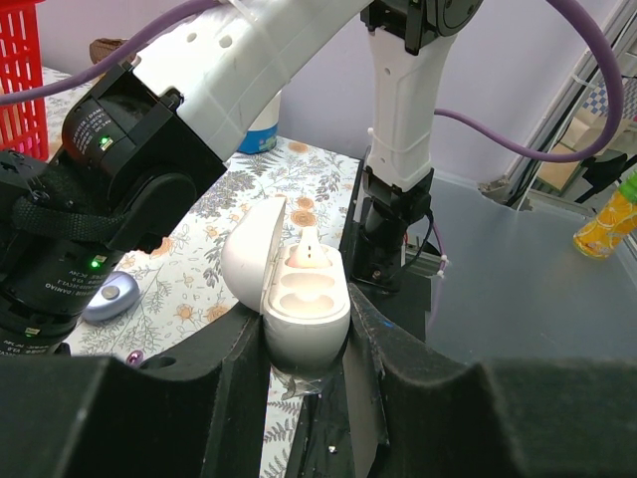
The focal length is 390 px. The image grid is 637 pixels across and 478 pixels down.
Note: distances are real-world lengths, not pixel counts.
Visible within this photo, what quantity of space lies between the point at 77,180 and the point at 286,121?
63.2 cm

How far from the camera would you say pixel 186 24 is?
21.8 cm

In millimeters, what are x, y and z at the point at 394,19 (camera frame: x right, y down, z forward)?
(68, -180, 312)

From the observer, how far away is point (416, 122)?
15.70 inches

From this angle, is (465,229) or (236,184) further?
(465,229)

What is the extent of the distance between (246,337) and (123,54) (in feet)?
0.809

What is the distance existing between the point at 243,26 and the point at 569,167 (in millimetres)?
906

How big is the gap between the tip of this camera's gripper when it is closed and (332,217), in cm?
47.9

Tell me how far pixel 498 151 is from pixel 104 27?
0.816 m

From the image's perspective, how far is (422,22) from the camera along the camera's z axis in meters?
0.288

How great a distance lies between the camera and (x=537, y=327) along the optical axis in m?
0.541

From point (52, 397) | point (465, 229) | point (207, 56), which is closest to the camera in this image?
point (52, 397)

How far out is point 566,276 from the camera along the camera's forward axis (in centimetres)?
64.3

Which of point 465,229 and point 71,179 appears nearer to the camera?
point 71,179

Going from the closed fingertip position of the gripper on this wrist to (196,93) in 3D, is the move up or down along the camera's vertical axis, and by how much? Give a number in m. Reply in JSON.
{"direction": "up", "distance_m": 0.095}

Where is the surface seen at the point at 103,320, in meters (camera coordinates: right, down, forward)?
(-0.217, 0.081, 0.405)

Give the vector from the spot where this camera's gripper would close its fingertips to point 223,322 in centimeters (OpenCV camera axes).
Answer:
(-2.1, 0.3, -4.8)

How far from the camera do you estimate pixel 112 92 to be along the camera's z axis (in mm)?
215

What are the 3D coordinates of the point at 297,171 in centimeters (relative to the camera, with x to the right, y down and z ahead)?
(-2.4, -12.6, 69.7)

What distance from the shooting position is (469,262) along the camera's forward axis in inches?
24.28

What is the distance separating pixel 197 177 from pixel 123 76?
0.067m

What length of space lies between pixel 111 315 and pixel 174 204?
25.3 centimetres

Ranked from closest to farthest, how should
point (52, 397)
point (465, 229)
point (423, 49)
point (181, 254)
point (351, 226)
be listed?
point (52, 397), point (423, 49), point (181, 254), point (351, 226), point (465, 229)

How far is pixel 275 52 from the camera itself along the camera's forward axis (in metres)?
0.223

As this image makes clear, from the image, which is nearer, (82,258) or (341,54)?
(82,258)

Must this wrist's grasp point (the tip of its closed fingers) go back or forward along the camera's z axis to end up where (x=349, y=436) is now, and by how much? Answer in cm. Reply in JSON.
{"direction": "back", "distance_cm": 5.4}

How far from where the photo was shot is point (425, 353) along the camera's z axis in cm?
8.3
